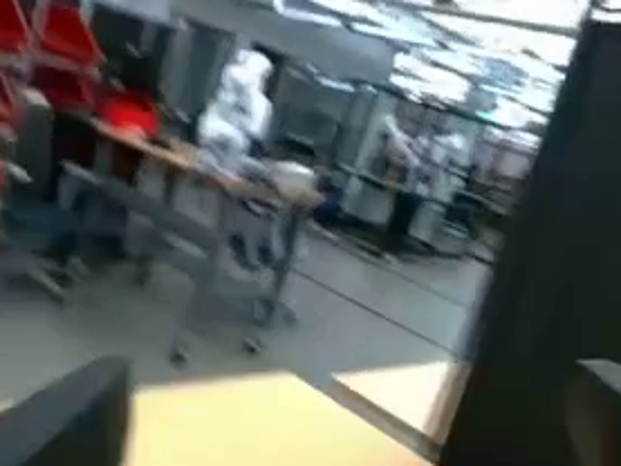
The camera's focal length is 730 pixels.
spatial distance the point at [261, 296] to the point at [34, 54] (centimeters): 167
the point at [440, 202] / the point at [41, 57] distance (centimeters): 336
the point at [440, 202] observed depth (centimeters): 600
